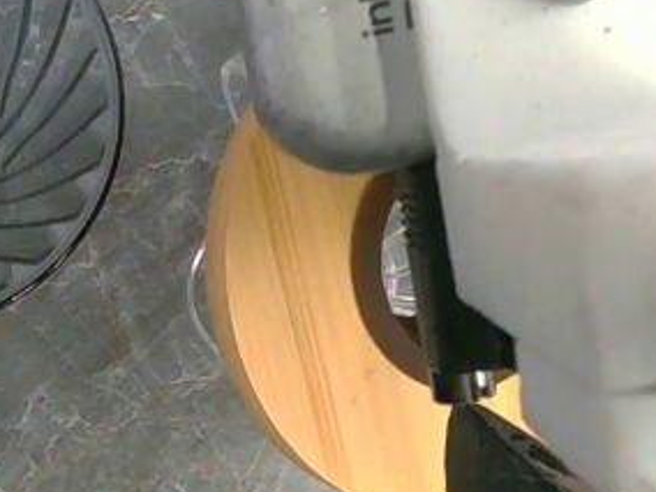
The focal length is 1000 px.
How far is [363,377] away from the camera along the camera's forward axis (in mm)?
222

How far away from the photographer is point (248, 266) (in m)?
0.211

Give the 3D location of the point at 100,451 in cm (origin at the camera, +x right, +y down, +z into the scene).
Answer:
(-7.2, 6.5, 30.7)

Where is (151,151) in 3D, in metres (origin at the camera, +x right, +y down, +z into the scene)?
(-0.058, -0.031, 0.324)

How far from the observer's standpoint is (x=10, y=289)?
0.228 meters

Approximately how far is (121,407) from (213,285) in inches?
4.42

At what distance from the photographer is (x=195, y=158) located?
329 millimetres

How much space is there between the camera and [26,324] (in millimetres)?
305

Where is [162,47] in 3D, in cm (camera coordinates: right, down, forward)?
(-5.5, -6.5, 33.0)

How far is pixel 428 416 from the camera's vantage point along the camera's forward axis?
8.98 inches

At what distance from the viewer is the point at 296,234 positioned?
0.709 ft

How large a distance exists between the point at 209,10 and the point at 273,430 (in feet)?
0.563

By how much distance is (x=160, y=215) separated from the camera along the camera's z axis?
1.059 feet

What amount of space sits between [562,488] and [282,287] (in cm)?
11.2

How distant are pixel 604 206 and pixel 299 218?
147 millimetres

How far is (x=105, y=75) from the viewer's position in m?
0.239
